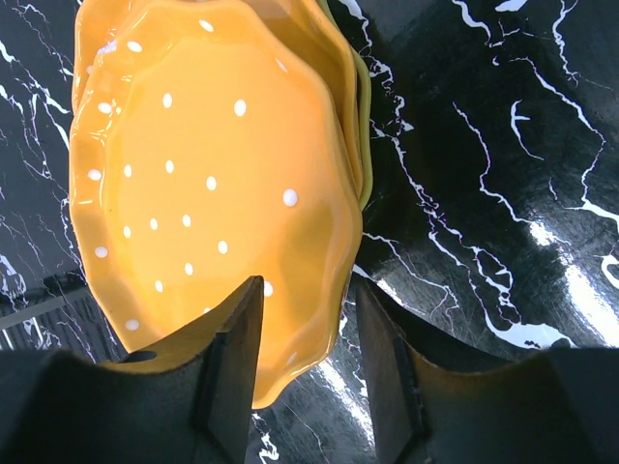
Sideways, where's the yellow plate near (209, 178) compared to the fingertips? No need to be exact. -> left: 5 centimeters
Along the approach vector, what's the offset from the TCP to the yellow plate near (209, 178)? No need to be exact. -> roughly 6 centimeters
